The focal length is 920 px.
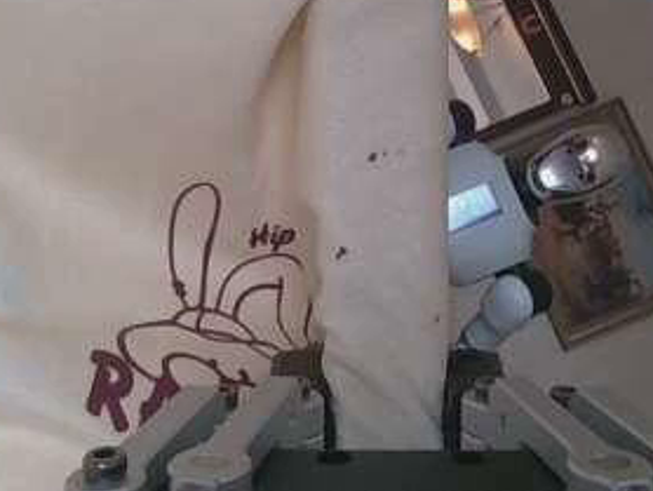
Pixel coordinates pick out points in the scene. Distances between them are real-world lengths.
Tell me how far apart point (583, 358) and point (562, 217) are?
1.770 ft

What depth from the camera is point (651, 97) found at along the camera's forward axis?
357.7cm

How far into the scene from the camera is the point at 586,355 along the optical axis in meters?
3.538

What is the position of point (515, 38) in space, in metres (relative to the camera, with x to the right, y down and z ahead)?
(0.745, -0.816, 3.566)

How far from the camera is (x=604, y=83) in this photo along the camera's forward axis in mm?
3590

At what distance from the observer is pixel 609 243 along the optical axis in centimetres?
353.8

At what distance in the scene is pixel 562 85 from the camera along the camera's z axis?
139.56 inches

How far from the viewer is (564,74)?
3543mm

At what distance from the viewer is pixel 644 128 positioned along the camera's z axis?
11.719 feet

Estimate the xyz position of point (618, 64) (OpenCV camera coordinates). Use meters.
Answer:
(1.160, -0.719, 3.591)

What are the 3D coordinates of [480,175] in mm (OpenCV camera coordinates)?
(328, -153, 1962)

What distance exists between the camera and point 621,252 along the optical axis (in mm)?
3533

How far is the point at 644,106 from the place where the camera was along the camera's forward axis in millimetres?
3577
